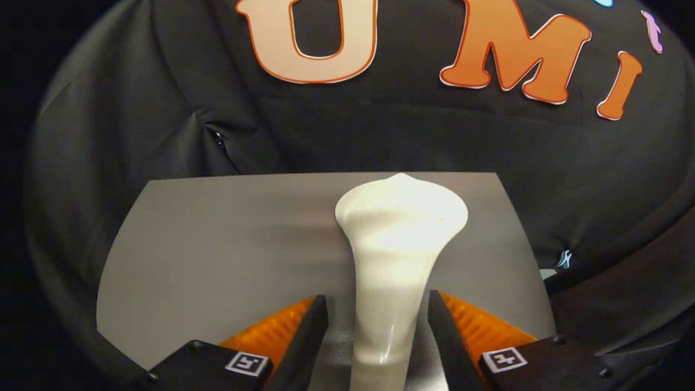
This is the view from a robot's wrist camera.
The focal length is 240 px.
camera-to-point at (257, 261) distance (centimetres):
20.3
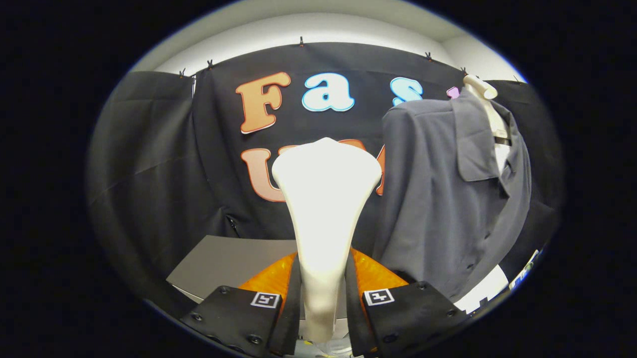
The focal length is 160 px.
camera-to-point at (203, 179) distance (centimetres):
78.9
